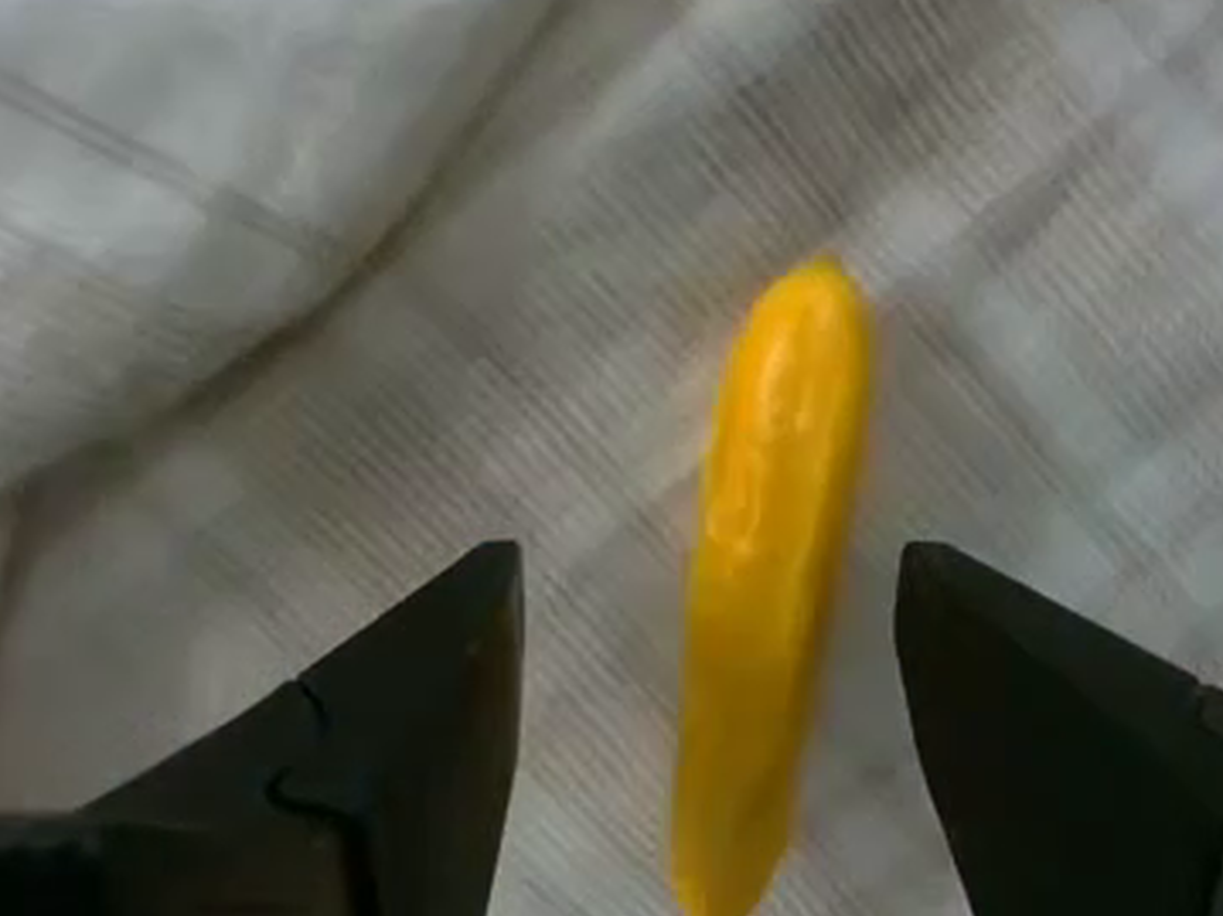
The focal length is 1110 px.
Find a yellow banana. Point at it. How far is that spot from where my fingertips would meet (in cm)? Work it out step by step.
Where the fingertips would meet: pixel (732, 601), depth ≈ 11.0 cm
Yellow banana: pixel (778, 485), depth ≈ 10.4 cm
Forward = object depth − fingertip depth = 10.4 − 11.0 = -0.6 cm
Right of the fingertips ≈ 0.4 cm
Down from the fingertips ≈ -1.2 cm
Straight-line distance = √(forward² + right² + down²) = √((-0.6)² + 0.4² + (-1.2)²) = 1.4 cm
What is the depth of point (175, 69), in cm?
9.4
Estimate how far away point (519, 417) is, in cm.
11.4
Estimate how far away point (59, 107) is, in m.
0.09
